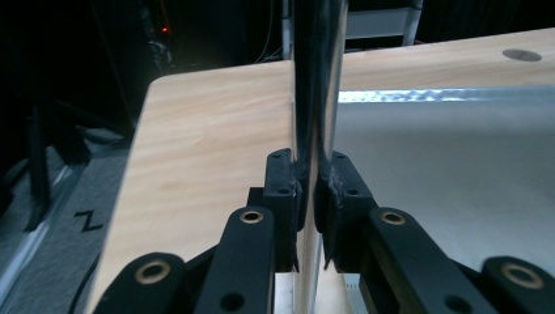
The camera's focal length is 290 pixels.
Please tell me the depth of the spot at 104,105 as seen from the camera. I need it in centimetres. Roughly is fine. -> About 117 cm.
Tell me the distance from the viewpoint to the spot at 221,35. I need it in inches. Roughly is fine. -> Roughly 59 in from the viewpoint.
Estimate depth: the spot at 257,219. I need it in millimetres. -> 72 mm or so.
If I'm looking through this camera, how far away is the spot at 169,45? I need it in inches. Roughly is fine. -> Maybe 65 in.
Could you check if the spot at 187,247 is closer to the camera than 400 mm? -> Yes
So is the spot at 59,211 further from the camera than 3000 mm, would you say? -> No
